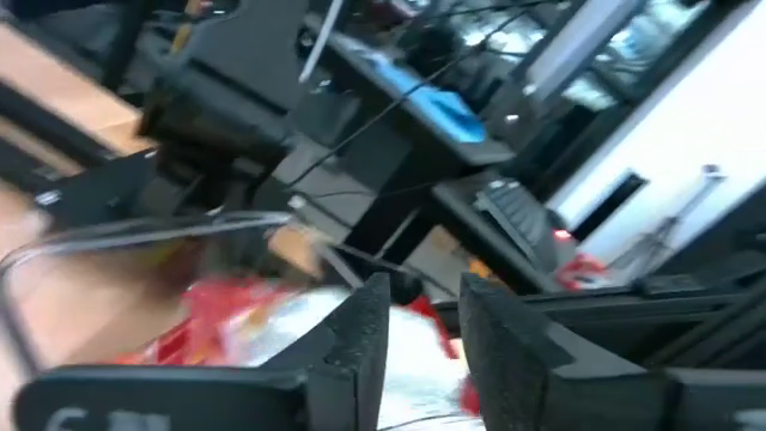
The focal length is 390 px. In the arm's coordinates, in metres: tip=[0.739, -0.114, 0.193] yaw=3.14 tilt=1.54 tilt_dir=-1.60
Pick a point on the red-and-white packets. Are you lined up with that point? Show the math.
Red-and-white packets: at (239, 323)
Where the gripper would land if lowered straight down: below the picture
Gap right in the picture ≈ -0.031 m
Gap up in the picture ≈ 0.046 m
Picture right, in the arm's axes = (cos(yaw), sin(yaw)) = (cos(3.14), sin(3.14)) = (-1.000, 0.002)
Picture up, in the arm's axes = (-sin(yaw), cos(yaw)) = (-0.002, -1.000)
Move = gap right × picture right + gap up × picture up = -0.031 × (-1.000, 0.002) + 0.046 × (-0.002, -1.000) = (0.031, -0.046) m
New position = tip + move = (0.739, -0.114) + (0.031, -0.046) = (0.770, -0.160) m
Distance to move = √(0.031² + (-0.046)²) = 0.055 m
Lined up (within 0.02 m)? 0.055 ≥ 0.02, so no
